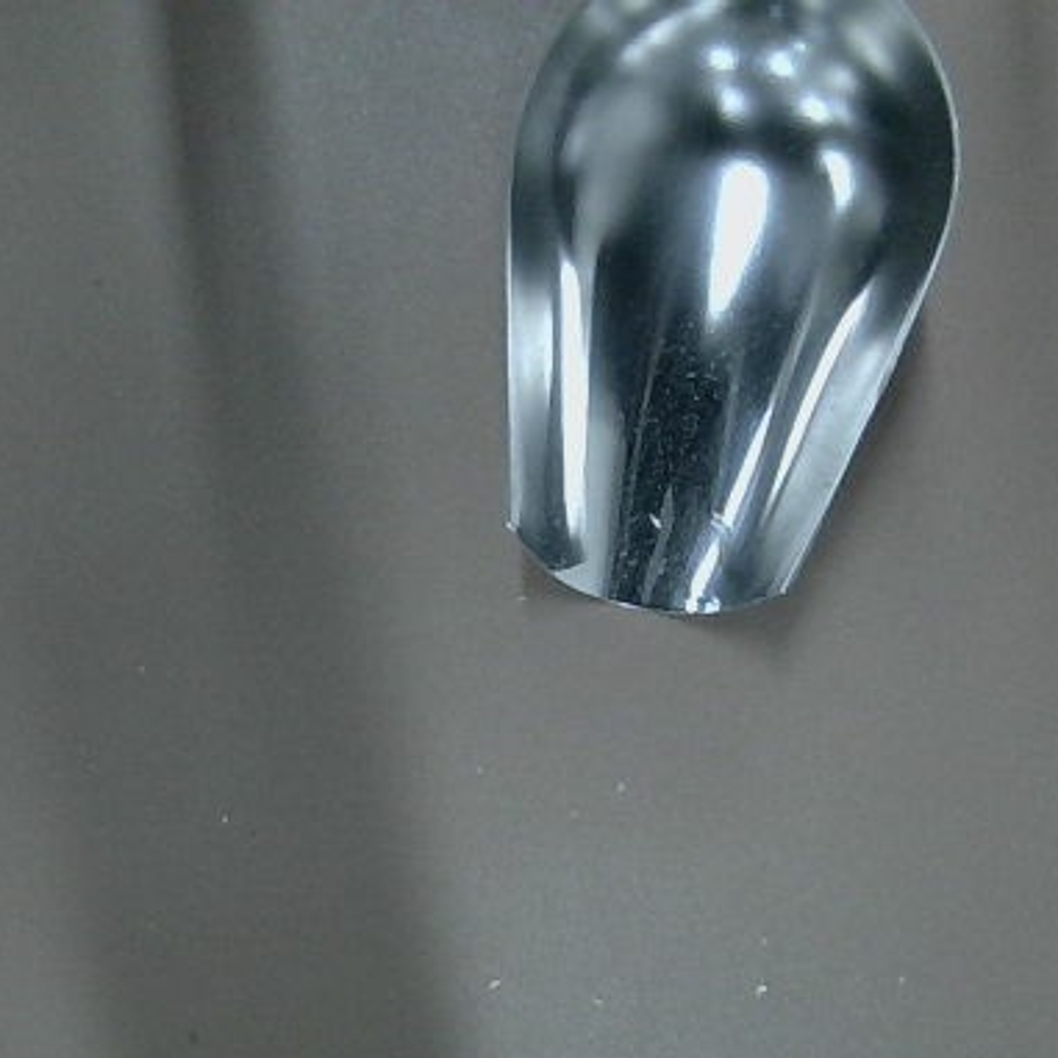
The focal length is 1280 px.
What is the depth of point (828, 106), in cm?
27.9
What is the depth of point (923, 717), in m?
0.32
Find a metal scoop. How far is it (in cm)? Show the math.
Location: (737, 181)
Opposite edges: (509, 306), (917, 306)
Size in the image = 917 − 509 = 408 px
Physical size ≈ 9.3 cm
Distance = focal length × physical size / size in the image = 1280 × 9.3 / 408 = 29.2 cm
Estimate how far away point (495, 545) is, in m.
0.32
